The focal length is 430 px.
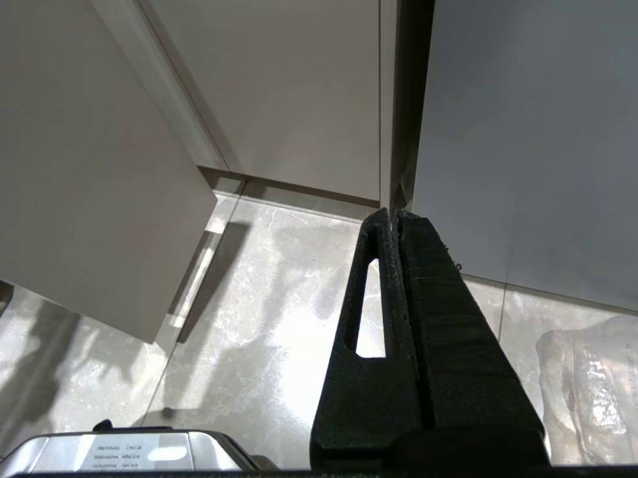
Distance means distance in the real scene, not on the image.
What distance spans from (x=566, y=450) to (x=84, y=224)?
2.568 ft

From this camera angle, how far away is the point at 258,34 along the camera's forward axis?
1.770 ft

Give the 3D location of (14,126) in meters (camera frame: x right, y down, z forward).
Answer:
(-0.299, -0.111, 0.454)

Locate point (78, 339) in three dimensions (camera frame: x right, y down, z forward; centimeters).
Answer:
(-46.2, 19.4, 87.7)

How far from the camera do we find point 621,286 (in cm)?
61.0

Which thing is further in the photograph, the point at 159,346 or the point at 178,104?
the point at 159,346

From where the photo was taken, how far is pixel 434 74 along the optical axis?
406 mm

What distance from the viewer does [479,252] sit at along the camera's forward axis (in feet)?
2.258

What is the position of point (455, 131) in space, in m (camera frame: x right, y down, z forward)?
(0.151, -0.120, 0.464)

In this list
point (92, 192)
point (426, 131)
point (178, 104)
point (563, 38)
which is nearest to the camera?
point (563, 38)

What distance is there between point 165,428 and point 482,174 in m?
0.515

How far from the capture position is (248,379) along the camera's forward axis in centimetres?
81.6

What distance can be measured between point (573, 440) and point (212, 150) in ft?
2.645

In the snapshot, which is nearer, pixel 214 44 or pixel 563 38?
pixel 563 38

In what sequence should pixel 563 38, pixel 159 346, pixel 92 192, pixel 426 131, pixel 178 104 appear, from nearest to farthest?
pixel 563 38 → pixel 426 131 → pixel 92 192 → pixel 178 104 → pixel 159 346

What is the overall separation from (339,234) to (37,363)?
628mm

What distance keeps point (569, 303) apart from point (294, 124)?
0.583 metres

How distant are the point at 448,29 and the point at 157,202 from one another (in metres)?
0.503

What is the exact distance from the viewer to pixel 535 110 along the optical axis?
0.395 m

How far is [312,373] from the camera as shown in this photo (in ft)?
2.639

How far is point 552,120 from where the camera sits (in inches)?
15.68

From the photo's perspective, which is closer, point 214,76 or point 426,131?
point 426,131

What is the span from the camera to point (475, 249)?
0.685 metres
